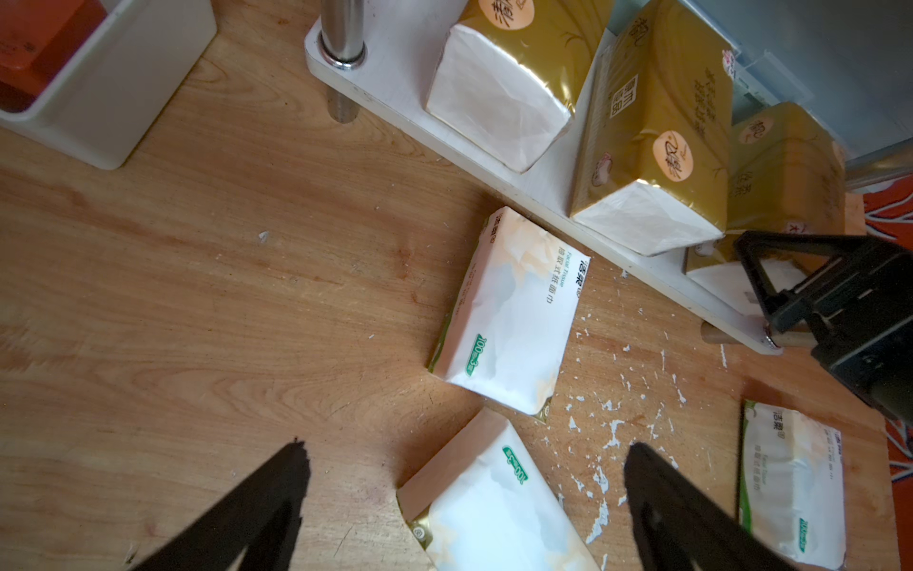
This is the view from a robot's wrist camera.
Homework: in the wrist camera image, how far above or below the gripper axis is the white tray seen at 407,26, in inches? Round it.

You need 5 inches up.

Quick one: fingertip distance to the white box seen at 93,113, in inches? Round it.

10 inches, roughly.

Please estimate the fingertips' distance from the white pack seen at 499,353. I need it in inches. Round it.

The white pack seen at 499,353 is 5 inches away.

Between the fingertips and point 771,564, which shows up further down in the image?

In the image, point 771,564 appears further down.

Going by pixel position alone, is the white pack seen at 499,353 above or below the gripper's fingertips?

The white pack seen at 499,353 appears above the gripper's fingertips in the photo.

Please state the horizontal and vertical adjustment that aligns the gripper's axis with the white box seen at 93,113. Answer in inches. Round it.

The gripper should go 8 inches left and 3 inches up.

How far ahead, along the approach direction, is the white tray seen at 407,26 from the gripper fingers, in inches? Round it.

9 inches forward.

